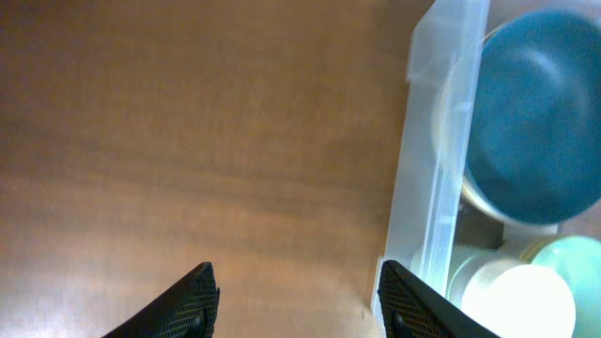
How far must the end effector move forward until its tips are level with the blue bowl @ (532, 165)? Report lengths in millimetres. Answer: 240 mm.
Before grasping the blue bowl @ (532, 165), does the gripper need to go left? Reply YES or NO. Answer: NO.
